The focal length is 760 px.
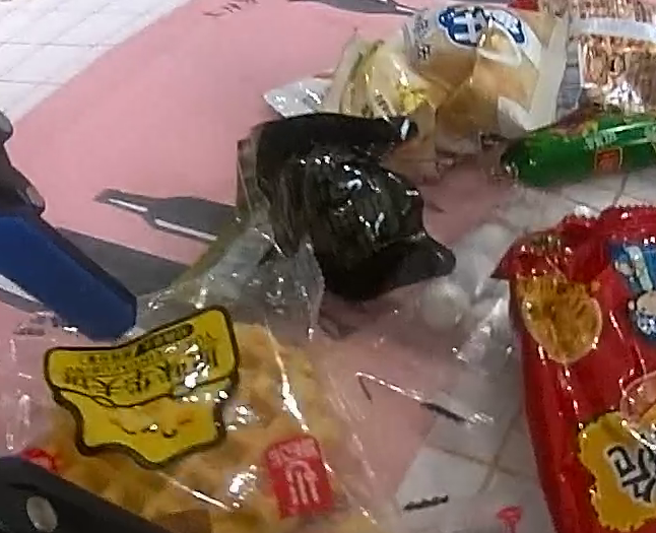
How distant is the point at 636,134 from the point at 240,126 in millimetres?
177

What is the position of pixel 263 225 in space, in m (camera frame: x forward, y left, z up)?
(0.294, 0.025, 0.016)

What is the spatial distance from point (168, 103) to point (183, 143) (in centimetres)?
4.5

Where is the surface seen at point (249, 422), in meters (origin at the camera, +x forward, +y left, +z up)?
(0.190, 0.020, -0.039)

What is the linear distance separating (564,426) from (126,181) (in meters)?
0.23

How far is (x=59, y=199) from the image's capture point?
33.2cm

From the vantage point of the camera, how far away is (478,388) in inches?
8.77

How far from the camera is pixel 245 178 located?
11.69 inches

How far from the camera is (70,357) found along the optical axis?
0.20 metres

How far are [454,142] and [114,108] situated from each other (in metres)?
0.20

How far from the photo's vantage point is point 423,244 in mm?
245

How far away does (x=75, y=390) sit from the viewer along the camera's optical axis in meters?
0.20

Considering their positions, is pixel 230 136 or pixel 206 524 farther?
pixel 230 136

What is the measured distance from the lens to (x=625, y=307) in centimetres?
19.5

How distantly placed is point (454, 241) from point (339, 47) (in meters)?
0.18

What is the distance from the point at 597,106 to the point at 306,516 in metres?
0.22

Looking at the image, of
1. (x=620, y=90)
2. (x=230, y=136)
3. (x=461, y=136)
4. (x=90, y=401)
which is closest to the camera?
(x=90, y=401)

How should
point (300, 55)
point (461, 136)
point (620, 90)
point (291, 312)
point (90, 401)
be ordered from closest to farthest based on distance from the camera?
point (90, 401), point (291, 312), point (461, 136), point (620, 90), point (300, 55)

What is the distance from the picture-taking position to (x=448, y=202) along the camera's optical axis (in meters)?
0.29

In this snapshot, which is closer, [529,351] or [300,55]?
[529,351]

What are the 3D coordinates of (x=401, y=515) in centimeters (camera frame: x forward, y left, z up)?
(19.4, -1.9, -6.6)

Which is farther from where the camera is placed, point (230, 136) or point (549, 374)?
point (230, 136)

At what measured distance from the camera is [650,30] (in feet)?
1.00
